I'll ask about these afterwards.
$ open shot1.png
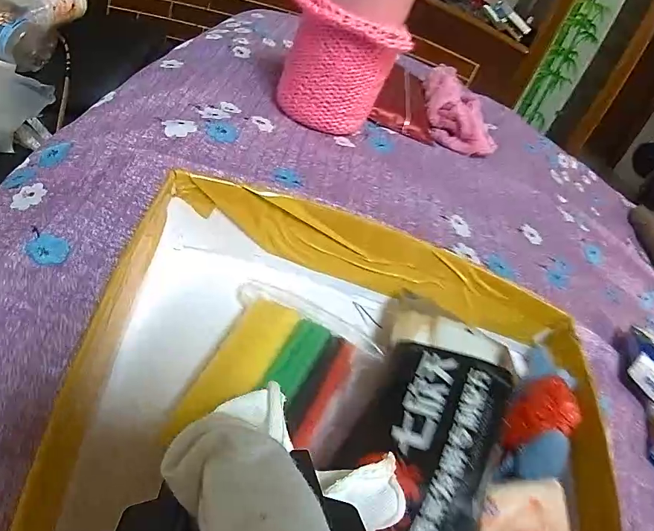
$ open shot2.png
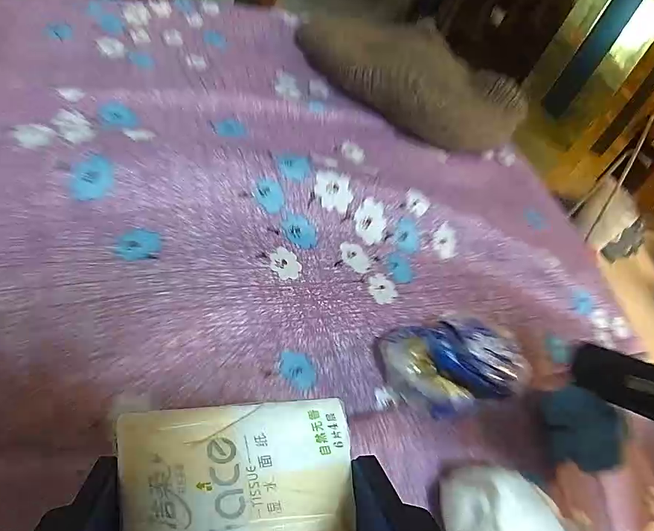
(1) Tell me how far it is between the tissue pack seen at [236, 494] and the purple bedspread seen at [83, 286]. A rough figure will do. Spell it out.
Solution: Eleven centimetres
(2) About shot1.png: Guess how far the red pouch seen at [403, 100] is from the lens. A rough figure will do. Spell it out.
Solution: Forty-four centimetres
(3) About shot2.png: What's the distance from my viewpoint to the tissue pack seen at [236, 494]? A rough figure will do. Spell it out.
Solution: Nine centimetres
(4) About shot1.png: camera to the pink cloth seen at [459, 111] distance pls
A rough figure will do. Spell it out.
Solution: Forty-four centimetres
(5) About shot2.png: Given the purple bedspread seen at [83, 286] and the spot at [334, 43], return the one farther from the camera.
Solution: The spot at [334, 43]
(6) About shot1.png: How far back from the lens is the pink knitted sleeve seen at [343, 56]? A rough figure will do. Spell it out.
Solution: Thirty-one centimetres
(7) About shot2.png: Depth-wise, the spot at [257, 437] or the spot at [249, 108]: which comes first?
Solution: The spot at [257, 437]
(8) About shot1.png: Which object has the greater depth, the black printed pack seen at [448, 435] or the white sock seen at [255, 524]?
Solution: The black printed pack
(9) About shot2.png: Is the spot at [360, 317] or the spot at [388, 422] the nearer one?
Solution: The spot at [388, 422]
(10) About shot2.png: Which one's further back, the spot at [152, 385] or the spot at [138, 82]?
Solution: The spot at [138, 82]
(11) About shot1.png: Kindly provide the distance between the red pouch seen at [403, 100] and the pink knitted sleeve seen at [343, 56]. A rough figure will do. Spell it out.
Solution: Fourteen centimetres
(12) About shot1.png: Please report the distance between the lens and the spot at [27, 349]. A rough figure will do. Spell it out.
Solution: Fourteen centimetres
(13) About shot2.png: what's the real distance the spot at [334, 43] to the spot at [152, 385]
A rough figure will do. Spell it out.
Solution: Thirty-two centimetres
